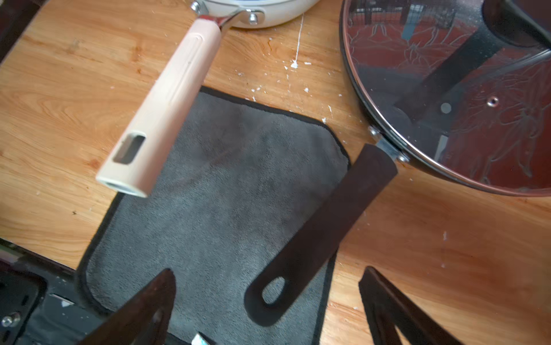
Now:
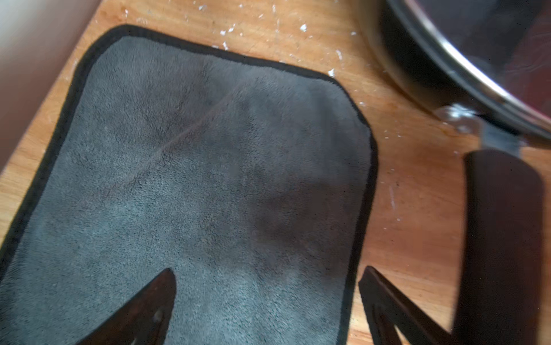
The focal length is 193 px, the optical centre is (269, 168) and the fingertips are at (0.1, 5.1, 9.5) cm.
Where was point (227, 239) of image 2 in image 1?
[247, 226]
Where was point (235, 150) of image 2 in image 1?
[256, 167]
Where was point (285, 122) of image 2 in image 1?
[290, 150]
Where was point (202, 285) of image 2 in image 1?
[227, 257]
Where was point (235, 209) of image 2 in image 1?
[254, 206]
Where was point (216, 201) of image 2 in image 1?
[241, 200]
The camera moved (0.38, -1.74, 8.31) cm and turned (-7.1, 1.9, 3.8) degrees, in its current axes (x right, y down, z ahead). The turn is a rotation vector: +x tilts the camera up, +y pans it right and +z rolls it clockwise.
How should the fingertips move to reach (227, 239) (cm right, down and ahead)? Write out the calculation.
Same point in image 1: (247, 226)
Lens distortion: small
With the camera's turn undone = (247, 226) rotated by (7.1, -1.9, -3.8) degrees = (244, 202)
Disparity in y = 202 - 239 = -37 px
Pixels from centre = 202 - 168 = 34 px
Depth = (focal length * move down - pixels from centre * move ahead) / disparity = (193 * (-1.74) - 34 * 8.31) / (-37) = (-335.82 - 282.54) / (-37) = -618.36 / (-37) = 16.7 cm
Right of the camera ≈ -3.7 cm
Down from the camera ≈ 5.8 cm
Offset = (right, down, depth) - fingertips = (-3.7, 5.8, 16.7) - (0.1, 5.1, 9.5) = (-3.8, 0.7, 7.2) cm
Between the fingers? no
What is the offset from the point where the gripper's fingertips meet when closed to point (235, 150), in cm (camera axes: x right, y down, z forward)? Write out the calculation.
Same point in image 1: (256, 167)
Lens distortion: small
With the camera's turn undone = (256, 167) rotated by (7.1, -1.9, -3.8) degrees = (249, 144)
Disparity in x = 249 - 235 = 14 px
Pixels from centre = 249 - 269 = -20 px
Depth = (focal length * move right - pixels from centre * move ahead) / disparity = (193 * 0.38 - (-20) * 8.31) / 14 = (73.34 - (-166.2)) / 14 = 239.54 / 14 = 17.1 cm
Right of the camera = (x - centre x) * depth / focal length = (235 - 269) * 17.1 / 193 = -3.0 cm
Down from the camera = (y - centre y) * depth / focal length = (150 - 168) * 17.1 / 193 = -1.6 cm
Offset = (right, down, depth) - fingertips = (-3.0, -1.6, 17.1) - (0.1, 5.1, 9.5) = (-3.1, -6.7, 7.6) cm
Between the fingers? no
